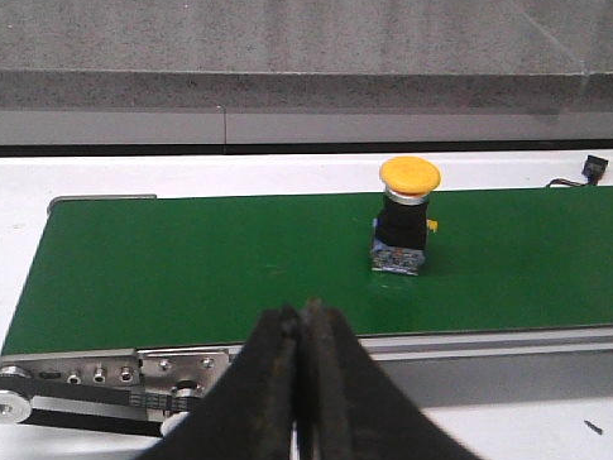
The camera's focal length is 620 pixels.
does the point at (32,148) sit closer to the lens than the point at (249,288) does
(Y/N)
N
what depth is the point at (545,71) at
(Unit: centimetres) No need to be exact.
64 centimeters
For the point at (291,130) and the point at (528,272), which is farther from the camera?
the point at (291,130)
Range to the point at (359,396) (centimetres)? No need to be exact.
8 centimeters
